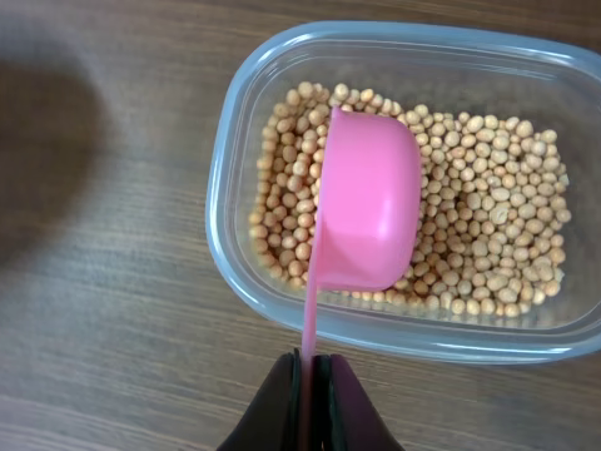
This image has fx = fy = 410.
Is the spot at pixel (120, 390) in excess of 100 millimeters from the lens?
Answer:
Yes.
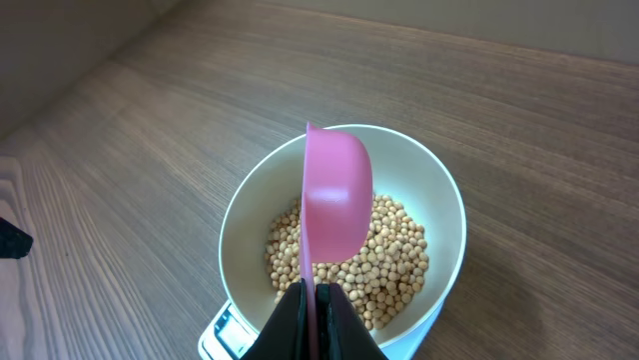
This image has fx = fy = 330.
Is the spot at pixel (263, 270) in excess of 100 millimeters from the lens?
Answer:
Yes.
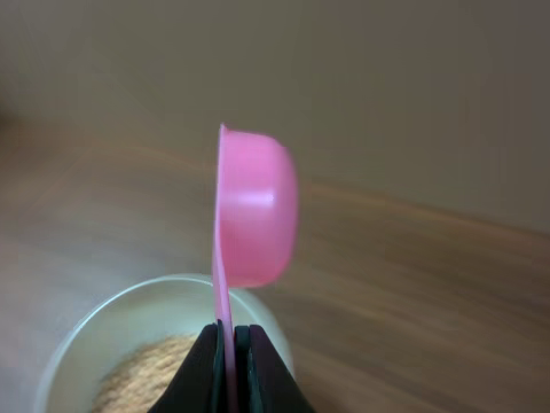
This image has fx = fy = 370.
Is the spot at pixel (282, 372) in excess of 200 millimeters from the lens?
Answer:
No.
